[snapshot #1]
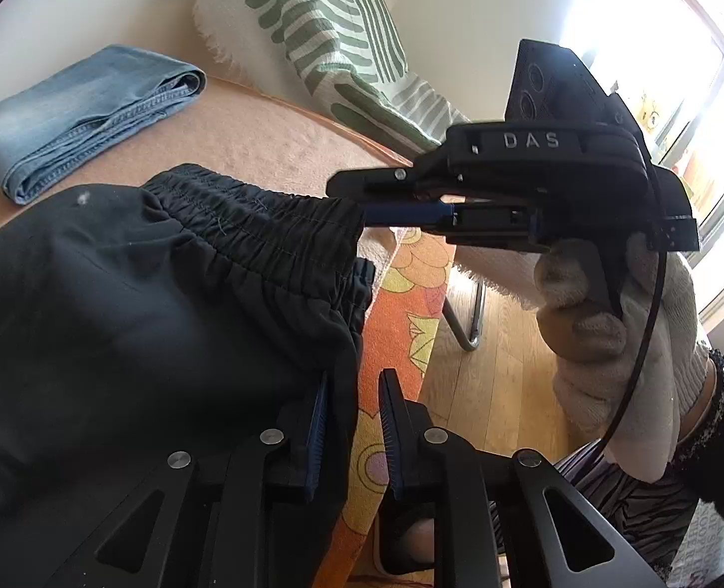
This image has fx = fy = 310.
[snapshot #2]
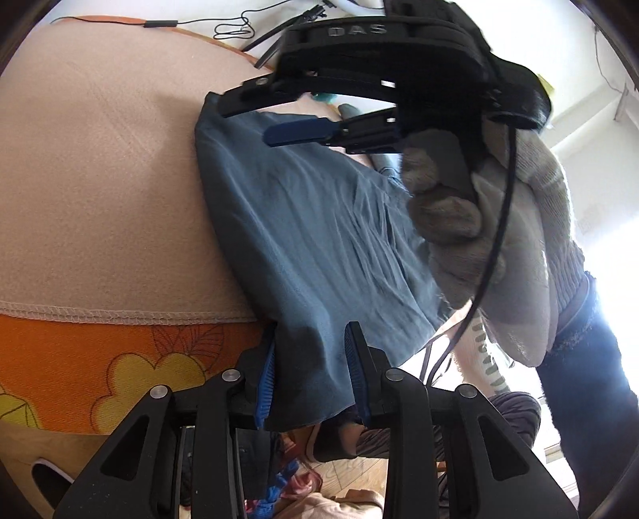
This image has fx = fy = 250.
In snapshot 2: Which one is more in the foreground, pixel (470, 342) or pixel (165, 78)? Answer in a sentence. Between pixel (470, 342) and pixel (165, 78), the one that comes first in depth is pixel (165, 78).
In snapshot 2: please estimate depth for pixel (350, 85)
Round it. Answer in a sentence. The image puts pixel (350, 85) at a depth of 11 cm.
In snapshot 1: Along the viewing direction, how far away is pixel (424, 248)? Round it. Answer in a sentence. Pixel (424, 248) lies at roughly 27 cm from the camera.
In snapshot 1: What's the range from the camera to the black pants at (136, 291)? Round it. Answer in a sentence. In camera coordinates, the black pants at (136, 291) have a depth of 11 cm.
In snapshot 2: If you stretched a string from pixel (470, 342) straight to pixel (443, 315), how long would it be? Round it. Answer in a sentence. Measured point to point, pixel (470, 342) and pixel (443, 315) are 53 cm apart.
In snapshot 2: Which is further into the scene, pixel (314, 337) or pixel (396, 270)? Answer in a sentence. Between pixel (314, 337) and pixel (396, 270), the more distant from the lens is pixel (396, 270).
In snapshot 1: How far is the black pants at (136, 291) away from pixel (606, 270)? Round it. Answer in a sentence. From the black pants at (136, 291) to pixel (606, 270) it is 21 cm.
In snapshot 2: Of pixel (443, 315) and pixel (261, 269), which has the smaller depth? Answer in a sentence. Of pixel (443, 315) and pixel (261, 269), the one in front from the camera's view is pixel (261, 269).
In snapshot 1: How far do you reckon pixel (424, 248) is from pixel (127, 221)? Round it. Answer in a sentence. The vector from pixel (424, 248) to pixel (127, 221) has a length of 23 cm.
